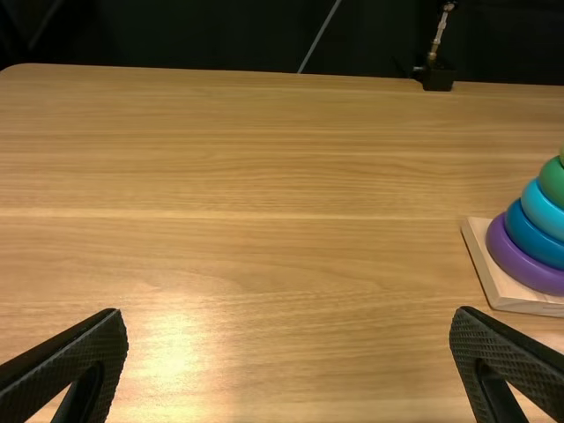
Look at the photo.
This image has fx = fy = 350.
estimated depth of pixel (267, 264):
27.2 cm
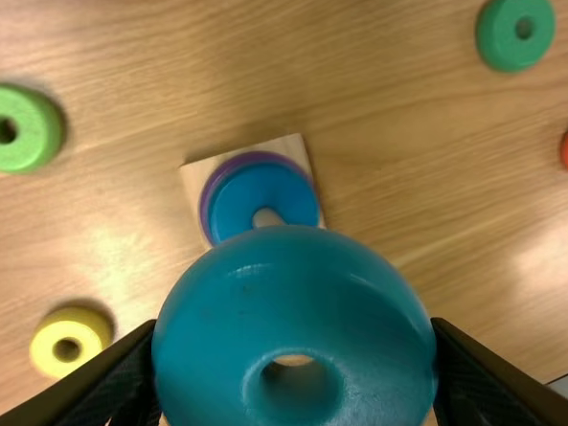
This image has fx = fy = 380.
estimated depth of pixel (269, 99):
26.3 cm
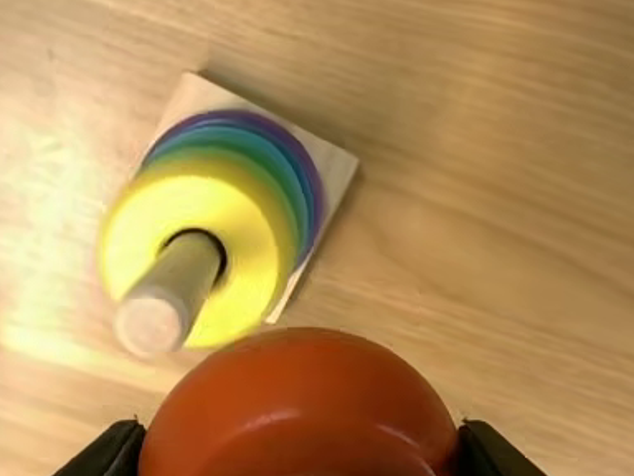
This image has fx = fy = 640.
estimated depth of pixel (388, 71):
28.7 cm
